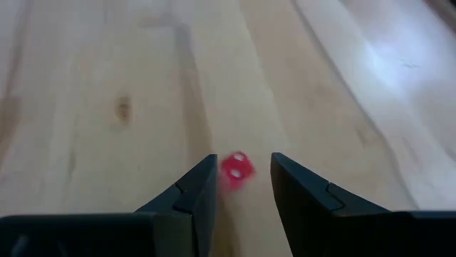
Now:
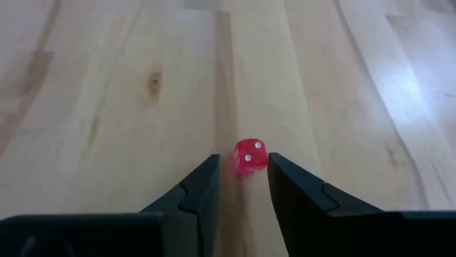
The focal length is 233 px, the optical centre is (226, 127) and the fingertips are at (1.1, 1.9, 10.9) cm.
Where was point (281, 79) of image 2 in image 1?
[245, 82]
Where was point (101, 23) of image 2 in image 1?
[64, 60]
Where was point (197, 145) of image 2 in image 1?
[173, 160]
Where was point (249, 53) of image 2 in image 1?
[212, 63]
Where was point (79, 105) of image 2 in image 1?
[54, 141]
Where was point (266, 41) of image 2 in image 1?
[227, 47]
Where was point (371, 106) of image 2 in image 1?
[335, 90]
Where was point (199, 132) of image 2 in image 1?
[174, 147]
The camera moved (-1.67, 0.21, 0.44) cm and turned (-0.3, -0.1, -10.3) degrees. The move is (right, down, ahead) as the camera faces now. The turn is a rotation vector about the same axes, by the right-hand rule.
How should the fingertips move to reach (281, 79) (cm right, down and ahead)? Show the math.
Same point in image 1: (245, 82)
Lens distortion: small
Without the rotation = (245, 82) rotated by (0.3, 0.1, 10.3) degrees = (253, 85)
Shift in x = 253 - 281 = -28 px
Pixels from centre = 253 - 226 = 27 px
Depth = (focal length * move right - pixels from centre * move ahead) / shift = (233 * (-1.67) - 27 * 0.44) / (-28) = (-389.11 - 11.88) / (-28) = -400.99 / (-28) = 14.3 cm
Right of the camera = (x - centre x) * depth / focal length = (281 - 226) * 14.3 / 233 = 3.4 cm
Down from the camera = (y - centre y) * depth / focal length = (79 - 127) * 14.3 / 233 = -2.9 cm
Offset = (right, down, depth) - fingertips = (3.4, -2.9, 14.3) - (1.1, 1.9, 10.9) = (2.3, -4.8, 3.4) cm
Between the fingers? no
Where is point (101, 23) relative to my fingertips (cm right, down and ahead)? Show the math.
Same point in image 1: (64, 60)
Lens distortion: small
Without the rotation = (64, 60) rotated by (0.3, 0.1, 10.3) degrees = (79, 31)
Shift in x = 79 - 101 = -22 px
Pixels from centre = 79 - 226 = -147 px
Depth = (focal length * move right - pixels from centre * move ahead) / shift = (233 * (-1.67) - (-147) * 0.44) / (-22) = (-389.11 - (-64.68)) / (-22) = -324.43 / (-22) = 14.7 cm
Right of the camera = (x - centre x) * depth / focal length = (101 - 226) * 14.7 / 233 = -7.9 cm
Down from the camera = (y - centre y) * depth / focal length = (23 - 127) * 14.7 / 233 = -6.6 cm
Offset = (right, down, depth) - fingertips = (-7.9, -6.6, 14.7) - (1.1, 1.9, 10.9) = (-9.0, -8.5, 3.8) cm
Between the fingers? no
